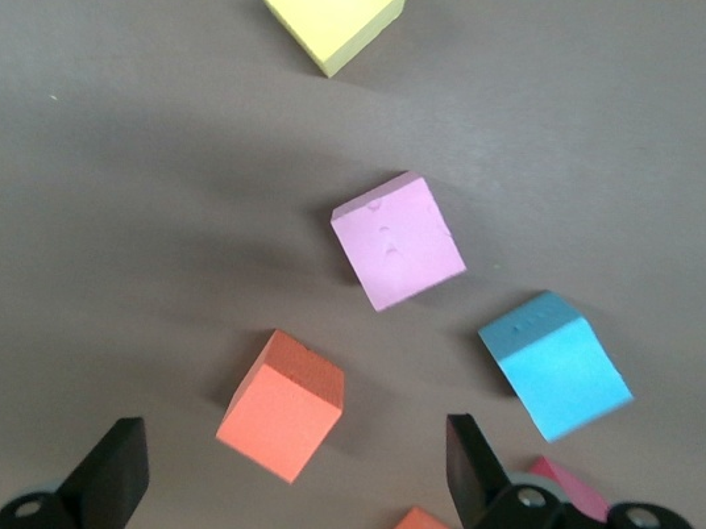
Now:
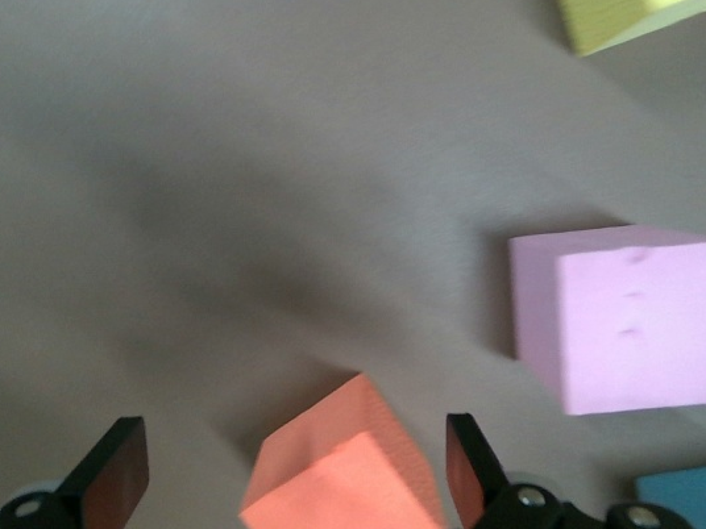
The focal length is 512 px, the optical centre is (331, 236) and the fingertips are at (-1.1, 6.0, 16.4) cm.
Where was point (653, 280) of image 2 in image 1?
[389, 216]
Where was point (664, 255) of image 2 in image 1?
[389, 200]
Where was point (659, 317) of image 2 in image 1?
[403, 236]
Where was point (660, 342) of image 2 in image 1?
[410, 250]
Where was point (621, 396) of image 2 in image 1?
[402, 289]
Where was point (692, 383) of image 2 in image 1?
[439, 266]
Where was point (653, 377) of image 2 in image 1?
[415, 270]
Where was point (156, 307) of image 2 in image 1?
[137, 333]
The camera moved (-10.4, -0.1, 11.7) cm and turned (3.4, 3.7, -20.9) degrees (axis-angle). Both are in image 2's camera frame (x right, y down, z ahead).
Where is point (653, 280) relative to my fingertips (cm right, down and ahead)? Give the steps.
Same point in image 1: (389, 216)
Lens distortion: small
With the camera's turn undone = (389, 216) rotated by (-3.4, -3.7, 20.9) degrees = (354, 262)
Shift in x = 354 − 653 = -299 px
Pixels from centre = 354 − 331 = 23 px
Depth = (focal length × move right − pixels from centre × move ahead) ÷ shift = (512 × (-10.4) − 23 × 11.7) ÷ (-299) = (-5324.8 − 269.1) ÷ (-299) = -5593.9 ÷ (-299) = 18.7 cm
Right of the camera ≈ 11.9 cm
Down from the camera ≈ 1.7 cm
Offset = (right, down, depth) − fingertips = (11.9, 1.7, 18.7) − (-1.1, 6.0, 16.4) = (13.0, -4.3, 2.3) cm
Between the fingers? no
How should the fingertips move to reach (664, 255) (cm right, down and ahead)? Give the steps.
Same point in image 1: (389, 200)
Lens distortion: small
With the camera's turn undone = (389, 200) rotated by (-3.4, -3.7, 20.9) degrees = (360, 247)
Shift in x = 360 − 664 = -304 px
Pixels from centre = 360 − 331 = 29 px
Depth = (focal length × move right − pixels from centre × move ahead) ÷ shift = (512 × (-10.4) − 29 × 11.7) ÷ (-304) = (-5324.8 − 339.3) ÷ (-304) = -5664.1 ÷ (-304) = 18.6 cm
Right of the camera ≈ 12.3 cm
Down from the camera ≈ 0.7 cm
Offset = (right, down, depth) − fingertips = (12.3, 0.7, 18.6) − (-1.1, 6.0, 16.4) = (13.4, -5.3, 2.2) cm
Between the fingers? no
